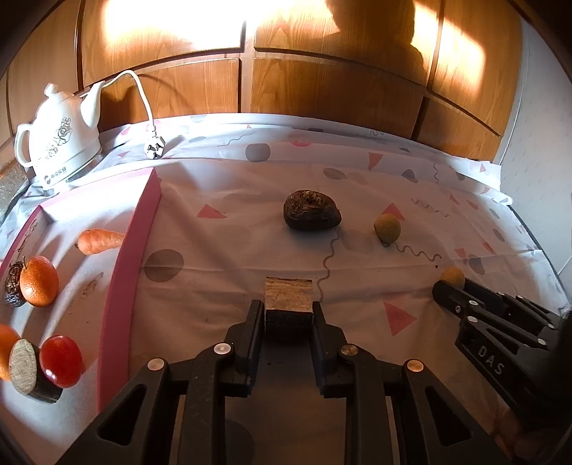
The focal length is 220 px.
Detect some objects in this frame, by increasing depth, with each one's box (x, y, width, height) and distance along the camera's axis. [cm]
1. dark wrinkled dried fruit: [283, 190, 58, 41], 17.1 cm
2. white power plug: [144, 134, 21, 26], 25.8 cm

